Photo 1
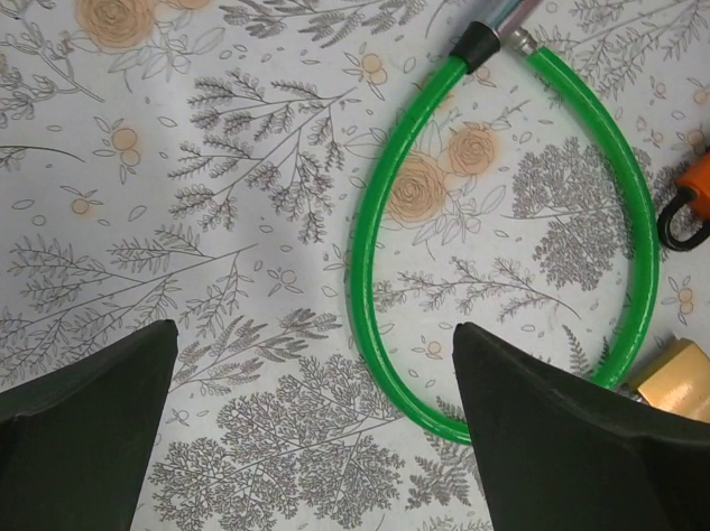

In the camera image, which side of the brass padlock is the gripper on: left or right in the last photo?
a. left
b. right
a
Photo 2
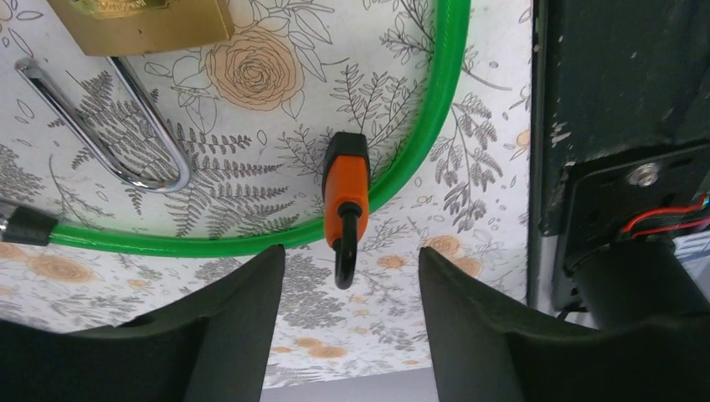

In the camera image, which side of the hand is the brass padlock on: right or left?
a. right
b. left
b
